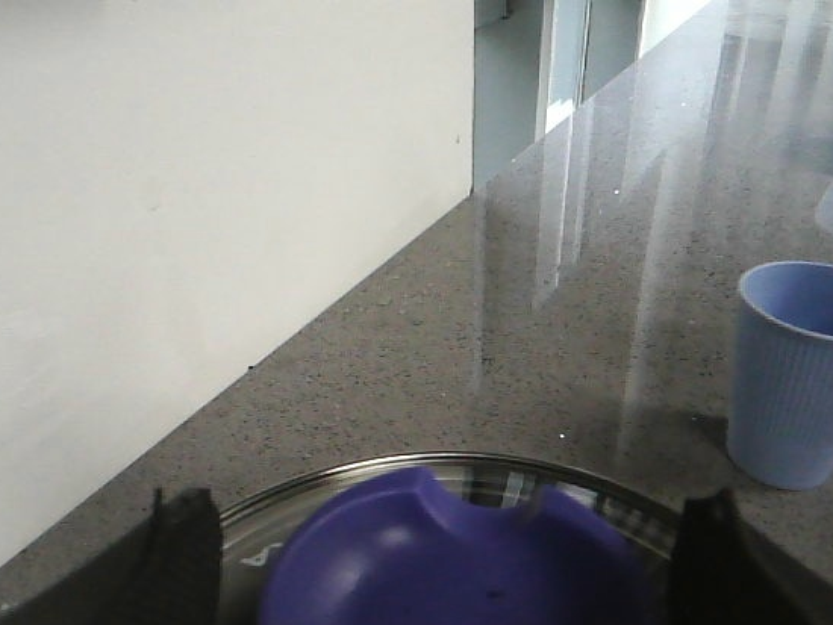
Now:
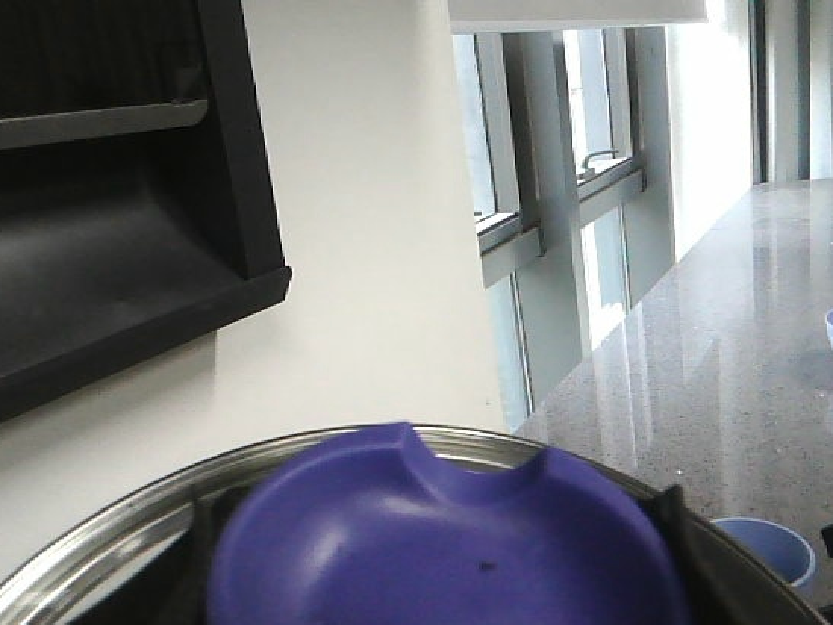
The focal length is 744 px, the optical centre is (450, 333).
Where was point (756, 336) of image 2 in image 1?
[753, 118]
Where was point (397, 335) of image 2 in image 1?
[368, 3]
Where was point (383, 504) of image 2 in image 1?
moved
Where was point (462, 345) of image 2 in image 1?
[441, 53]
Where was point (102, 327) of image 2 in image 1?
out of view
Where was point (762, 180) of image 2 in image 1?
out of view
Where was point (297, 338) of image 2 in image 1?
out of view
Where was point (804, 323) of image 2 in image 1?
[805, 110]
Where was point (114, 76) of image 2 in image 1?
out of view
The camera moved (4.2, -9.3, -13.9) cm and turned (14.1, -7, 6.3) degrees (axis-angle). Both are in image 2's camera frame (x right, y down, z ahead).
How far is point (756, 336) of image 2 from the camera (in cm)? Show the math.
In image 1: (753, 118)
Lens distortion: small
With the camera's turn undone = (753, 118) rotated by (-14.1, 7, -6.3) degrees = (832, 263)
Shift in x = 832 - 756 = 76 px
Pixels from centre = 832 - 450 = 382 px
Depth = (focal length * move right - pixels from centre * move ahead) / shift = (744 * 4.2 - 382 * (-13.9)) / 76 = (3124.8 - (-5309.8)) / 76 = 8434.6 / 76 = 111.0 cm
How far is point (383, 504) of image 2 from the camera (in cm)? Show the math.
In image 1: it moved, so can't triangulate
Depth by eye ≈ 10.2 cm
